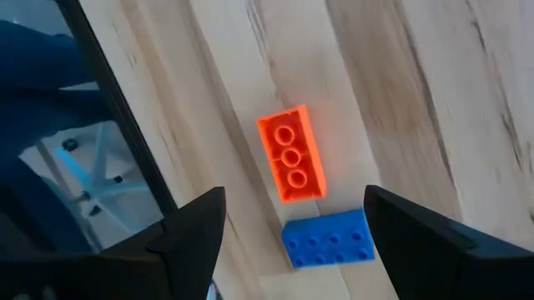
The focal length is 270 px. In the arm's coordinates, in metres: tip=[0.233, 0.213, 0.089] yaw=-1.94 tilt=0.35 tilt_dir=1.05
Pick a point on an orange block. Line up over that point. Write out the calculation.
Orange block: at (284, 127)
Where the gripper would land: (332, 138)
Error right in the image ≈ -0.029 m
Error up in the image ≈ 0.011 m
Image right, in the arm's axes = (cos(yaw), sin(yaw)) = (cos(-1.94), sin(-1.94)) = (-0.361, -0.933)
Image up, in the arm's axes = (-sin(yaw), cos(yaw)) = (0.933, -0.361)
Move = error right · image right + error up · image up = -0.029 · (-0.361, -0.933) + 0.011 · (0.933, -0.361) = (0.021, 0.023) m
Goal = tip + move = (0.233, 0.213) + (0.021, 0.023) = (0.254, 0.236) m
Distance to move = √(0.021² + 0.023²) = 0.031 m
Lined up to begin with (within 0.02 m)? 0.031 ≥ 0.02, so no
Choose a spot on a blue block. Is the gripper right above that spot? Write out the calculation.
Blue block: at (327, 240)
Where the gripper would land: (332, 138)
Error right in the image ≈ 0.005 m
Error up in the image ≈ -0.073 m
Image right, in the arm's axes = (cos(yaw), sin(yaw)) = (cos(-1.94), sin(-1.94)) = (-0.361, -0.933)
Image up, in the arm's axes = (-sin(yaw), cos(yaw)) = (0.933, -0.361)
Move = error right · image right + error up · image up = 0.005 · (-0.361, -0.933) + (-0.073) · (0.933, -0.361) = (-0.070, 0.022) m
Goal = tip + move = (0.233, 0.213) + (-0.070, 0.022) = (0.163, 0.235) m
Distance to move = √((-0.070)² + 0.022²) = 0.073 m
Lined up (within 0.02 m)? 0.073 ≥ 0.02, so no
